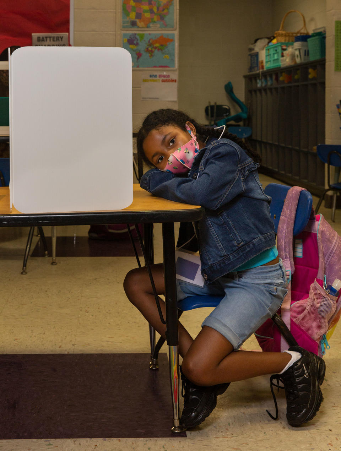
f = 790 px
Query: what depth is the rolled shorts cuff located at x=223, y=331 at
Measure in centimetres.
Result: 235.6 centimetres
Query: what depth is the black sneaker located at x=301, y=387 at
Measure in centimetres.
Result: 241.6 centimetres
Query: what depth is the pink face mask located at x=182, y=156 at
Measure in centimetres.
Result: 237.4 centimetres
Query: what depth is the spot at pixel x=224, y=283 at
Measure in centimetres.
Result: 244.1 centimetres
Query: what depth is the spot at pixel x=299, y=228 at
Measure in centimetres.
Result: 249.5 centimetres
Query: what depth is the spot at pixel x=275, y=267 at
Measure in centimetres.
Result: 244.6 centimetres
